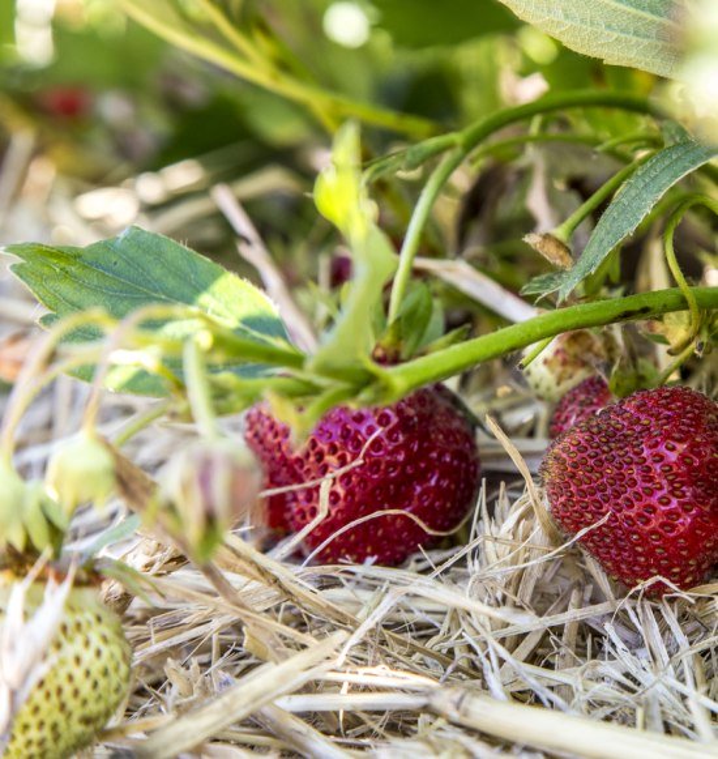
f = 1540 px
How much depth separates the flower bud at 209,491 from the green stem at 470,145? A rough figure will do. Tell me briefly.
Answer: By about 79 millimeters.
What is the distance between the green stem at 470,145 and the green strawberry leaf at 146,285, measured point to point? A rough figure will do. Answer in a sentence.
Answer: It's about 60 millimeters.
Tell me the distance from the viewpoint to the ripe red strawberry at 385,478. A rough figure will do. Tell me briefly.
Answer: Depth: 233 millimeters.
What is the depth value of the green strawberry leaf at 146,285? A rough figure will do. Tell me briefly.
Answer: 210 millimeters.
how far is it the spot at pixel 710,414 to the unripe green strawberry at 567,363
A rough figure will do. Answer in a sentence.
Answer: I get 36 millimeters.
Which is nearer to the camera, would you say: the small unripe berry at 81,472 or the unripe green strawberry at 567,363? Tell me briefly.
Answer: The small unripe berry, I think.
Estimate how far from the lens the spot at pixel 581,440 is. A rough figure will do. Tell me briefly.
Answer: Depth: 217 millimeters.
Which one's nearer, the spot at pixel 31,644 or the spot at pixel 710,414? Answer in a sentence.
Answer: The spot at pixel 31,644 sits closer.
